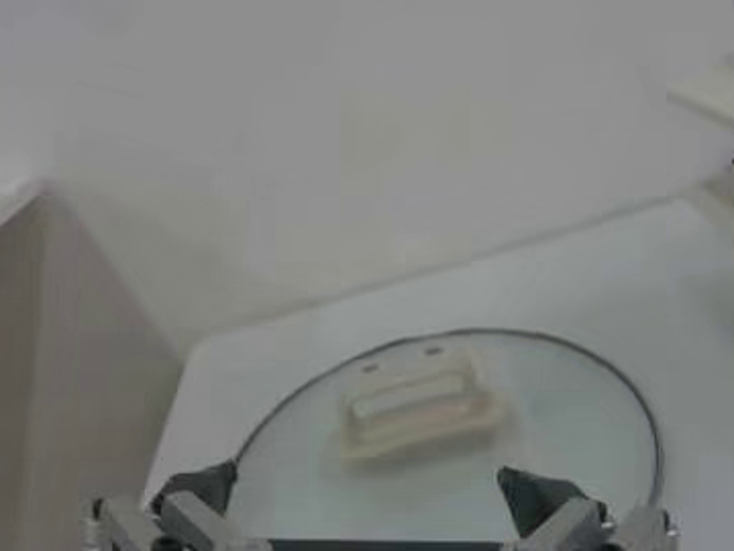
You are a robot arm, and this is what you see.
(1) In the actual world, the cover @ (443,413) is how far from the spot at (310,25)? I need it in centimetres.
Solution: 34.2 centimetres
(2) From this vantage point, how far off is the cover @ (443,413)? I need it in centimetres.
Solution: 40.8 centimetres
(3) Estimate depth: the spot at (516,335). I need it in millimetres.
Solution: 517 millimetres
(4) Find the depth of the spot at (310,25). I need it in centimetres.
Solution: 56.5 centimetres
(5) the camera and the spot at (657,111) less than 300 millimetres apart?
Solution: no
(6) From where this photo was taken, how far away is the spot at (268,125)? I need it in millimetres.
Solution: 595 millimetres
